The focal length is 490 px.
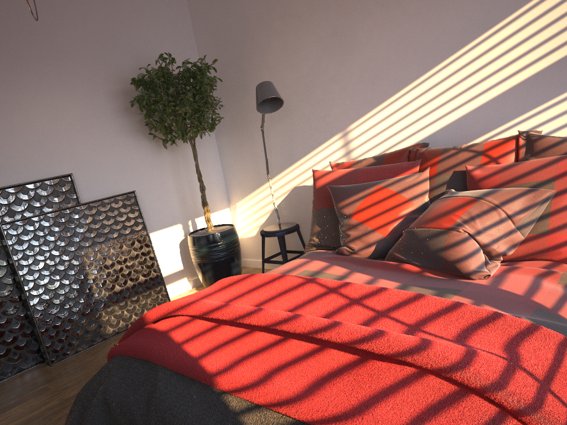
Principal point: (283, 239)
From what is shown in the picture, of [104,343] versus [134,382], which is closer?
[134,382]

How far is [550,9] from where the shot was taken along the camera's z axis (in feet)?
8.61

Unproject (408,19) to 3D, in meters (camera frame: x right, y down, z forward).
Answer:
(0.80, -1.41, 3.14)

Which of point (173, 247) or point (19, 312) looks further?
point (173, 247)

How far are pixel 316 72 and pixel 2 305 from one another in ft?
9.10

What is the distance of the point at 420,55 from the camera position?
10.4 feet

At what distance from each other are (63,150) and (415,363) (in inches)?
127

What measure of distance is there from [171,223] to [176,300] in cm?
222

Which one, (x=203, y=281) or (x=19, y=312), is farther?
(x=203, y=281)

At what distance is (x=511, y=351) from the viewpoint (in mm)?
1430

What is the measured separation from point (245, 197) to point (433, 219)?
258cm

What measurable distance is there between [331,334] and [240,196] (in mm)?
3276

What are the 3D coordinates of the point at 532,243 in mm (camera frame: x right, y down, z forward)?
(1128, 17, 2217)

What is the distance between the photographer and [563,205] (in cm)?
219

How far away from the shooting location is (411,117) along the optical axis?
3.33m

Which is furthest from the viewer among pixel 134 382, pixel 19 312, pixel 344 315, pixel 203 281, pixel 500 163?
pixel 203 281

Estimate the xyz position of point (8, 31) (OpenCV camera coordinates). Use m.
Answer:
(-1.90, -1.44, 3.39)

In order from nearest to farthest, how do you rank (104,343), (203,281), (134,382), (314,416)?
(314,416) → (134,382) → (104,343) → (203,281)

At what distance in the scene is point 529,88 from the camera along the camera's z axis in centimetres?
280

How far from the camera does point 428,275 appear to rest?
228cm

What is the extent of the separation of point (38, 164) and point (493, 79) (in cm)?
311

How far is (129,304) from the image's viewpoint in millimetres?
3805

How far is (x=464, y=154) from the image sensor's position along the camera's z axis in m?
2.85
